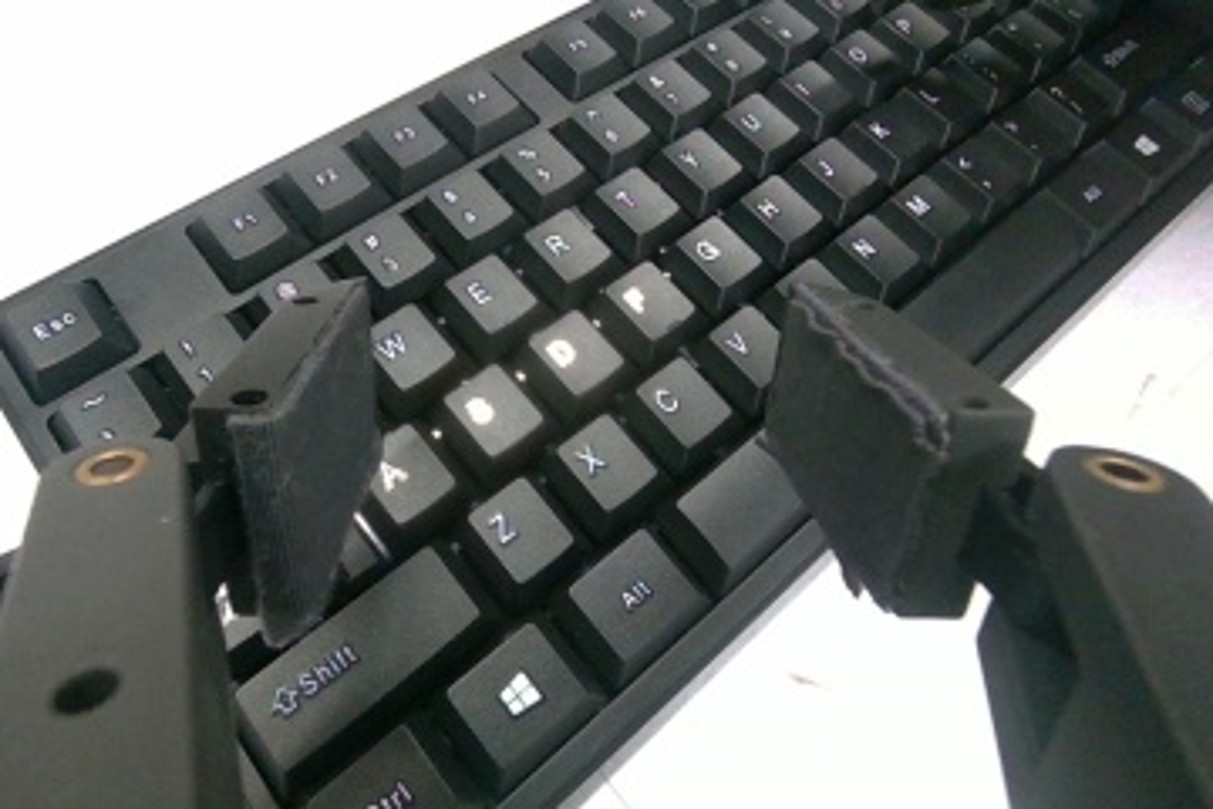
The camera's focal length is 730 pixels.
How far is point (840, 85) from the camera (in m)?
0.167
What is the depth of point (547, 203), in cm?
14.8
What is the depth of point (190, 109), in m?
0.178
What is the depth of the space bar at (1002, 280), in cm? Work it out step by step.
Actual size ≈ 1.7 cm
Edges: (972, 248), (1030, 309)
Size in the image = √((1030 − 972)² + (309 − 248)²) = 84 px
Depth = focal length × actual size / size in the image = 730 × 1.7 / 84 = 14.8 cm
